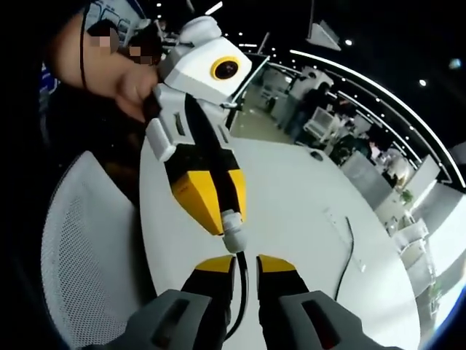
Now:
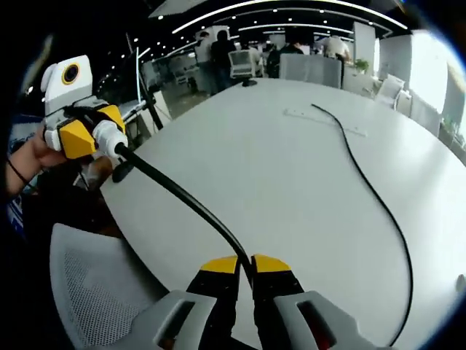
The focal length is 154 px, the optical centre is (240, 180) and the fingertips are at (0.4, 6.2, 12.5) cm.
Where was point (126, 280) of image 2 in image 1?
[118, 246]
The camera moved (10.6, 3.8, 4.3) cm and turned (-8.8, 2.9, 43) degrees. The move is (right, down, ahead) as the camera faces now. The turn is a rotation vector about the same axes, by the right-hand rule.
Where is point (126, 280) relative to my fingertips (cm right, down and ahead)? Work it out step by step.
Same point in image 1: (118, 246)
Lens distortion: too large to triangulate
Depth ≈ 17.8 cm
Right of the camera ≈ -20.9 cm
Down from the camera ≈ 18.3 cm
Offset = (right, down, depth) − fingertips = (-20.9, 18.3, 17.8) − (0.4, 6.2, 12.5) = (-21.3, 12.1, 5.3) cm
If I closed now, would that point be between the fingertips? no
